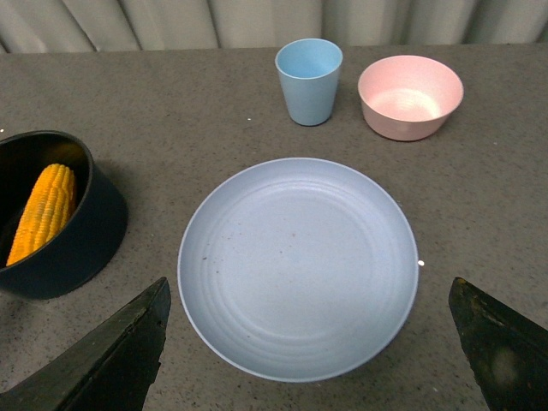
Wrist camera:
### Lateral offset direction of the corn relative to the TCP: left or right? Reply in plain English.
I'd say left.

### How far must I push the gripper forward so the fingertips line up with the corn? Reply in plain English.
The corn: 9 inches.

